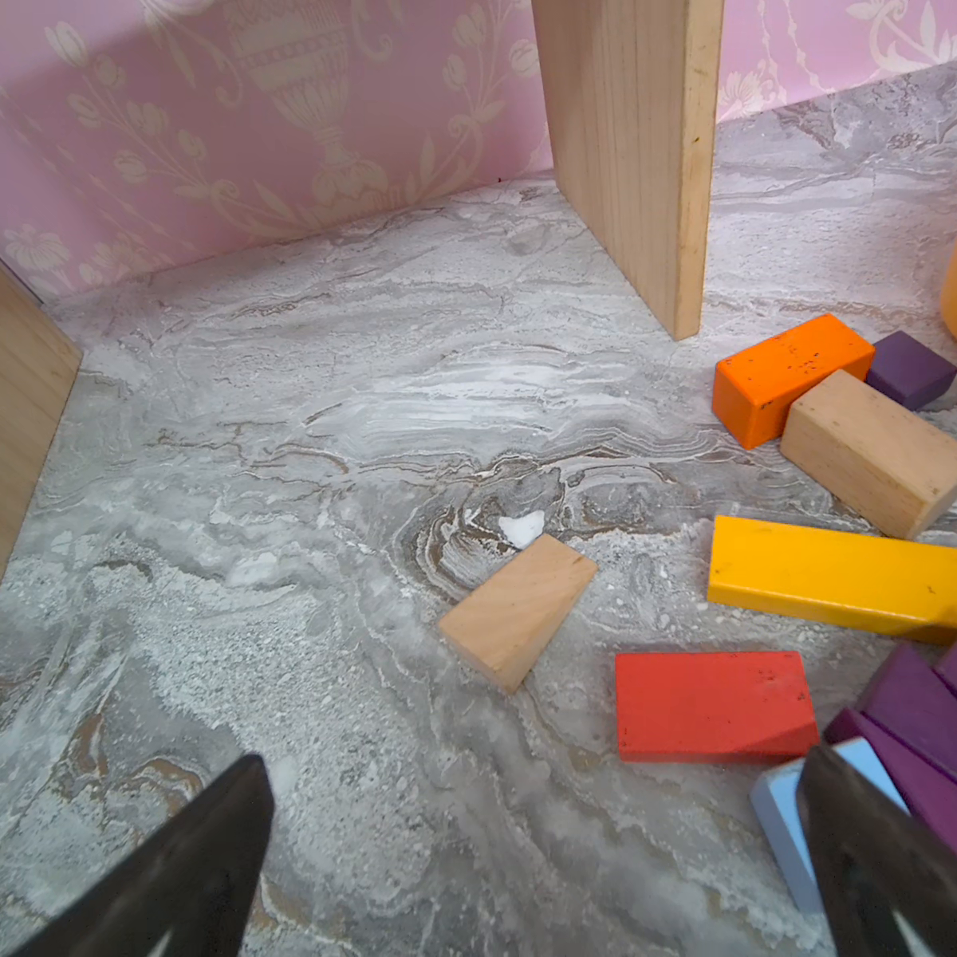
Query: Is the yellow block at 848,580 sitting left or right of the fingertips?
Result: I'm going with right.
Query: How far away is the tan block at 869,450 from the hand's fingertips?
Result: roughly 17.0 cm
Query: Does the end effector have to travel left to line up with the orange block at 762,376? Reply YES or NO.
Result: NO.
Query: Compute the depth of the yellow block at 848,580 in camera coordinates.
Result: Depth: 18.7 cm.
Query: Horizontal and vertical move so the jaws point at the light blue block at 773,795?
Result: Just 6.3 cm to the right and 4.8 cm down.
Query: The orange block at 762,376 — how far ahead of the fingertips along the approach axis?
Result: I'd say 15.8 cm.
Query: How far must I push the gripper forward so the fingertips line up with the light blue block at 773,795?
Result: Roughly 2.8 cm ahead of the tips.
